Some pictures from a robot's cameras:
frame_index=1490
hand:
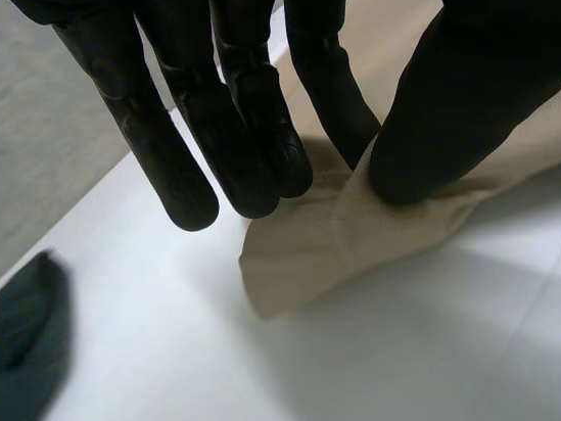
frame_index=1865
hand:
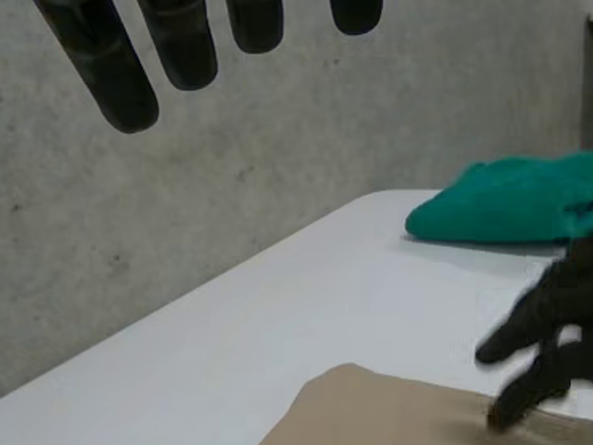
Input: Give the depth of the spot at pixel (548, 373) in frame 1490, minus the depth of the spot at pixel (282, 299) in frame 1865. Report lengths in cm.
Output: -58.1 cm
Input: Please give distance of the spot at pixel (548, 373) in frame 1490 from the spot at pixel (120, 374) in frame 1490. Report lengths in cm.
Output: 18.5 cm
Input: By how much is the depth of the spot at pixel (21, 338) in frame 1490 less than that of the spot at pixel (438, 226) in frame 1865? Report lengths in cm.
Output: 41.6 cm
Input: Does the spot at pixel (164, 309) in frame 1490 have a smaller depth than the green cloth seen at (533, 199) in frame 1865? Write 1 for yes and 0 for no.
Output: 1
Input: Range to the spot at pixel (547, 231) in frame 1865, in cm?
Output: 58.0 cm
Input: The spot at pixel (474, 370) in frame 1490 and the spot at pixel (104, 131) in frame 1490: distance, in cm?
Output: 54.3 cm
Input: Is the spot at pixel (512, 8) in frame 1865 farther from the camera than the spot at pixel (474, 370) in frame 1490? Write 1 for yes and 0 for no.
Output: 1
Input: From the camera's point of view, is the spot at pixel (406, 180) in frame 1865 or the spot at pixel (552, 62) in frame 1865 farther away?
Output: the spot at pixel (552, 62) in frame 1865
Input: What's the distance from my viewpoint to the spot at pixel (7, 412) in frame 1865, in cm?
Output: 60.6 cm
